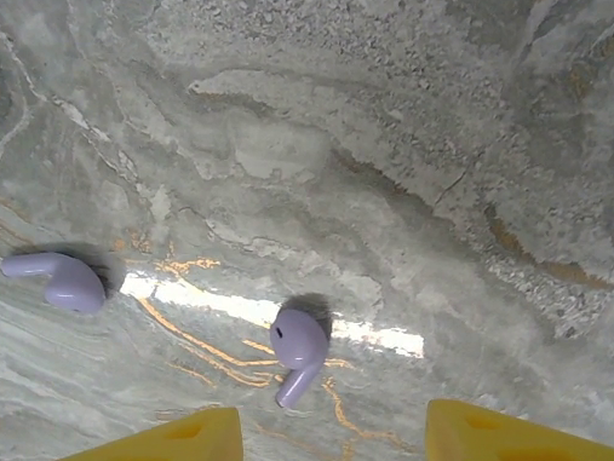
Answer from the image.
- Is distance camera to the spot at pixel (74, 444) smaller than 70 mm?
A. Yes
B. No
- B
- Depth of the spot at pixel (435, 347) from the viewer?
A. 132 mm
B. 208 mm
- A
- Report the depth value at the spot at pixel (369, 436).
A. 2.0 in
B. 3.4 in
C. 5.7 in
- C
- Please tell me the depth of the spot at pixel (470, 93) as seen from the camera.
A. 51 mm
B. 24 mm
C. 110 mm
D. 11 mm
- C
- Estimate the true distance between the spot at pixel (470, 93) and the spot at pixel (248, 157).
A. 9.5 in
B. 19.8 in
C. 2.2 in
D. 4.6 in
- C
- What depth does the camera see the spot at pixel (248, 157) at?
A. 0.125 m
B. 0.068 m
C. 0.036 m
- A
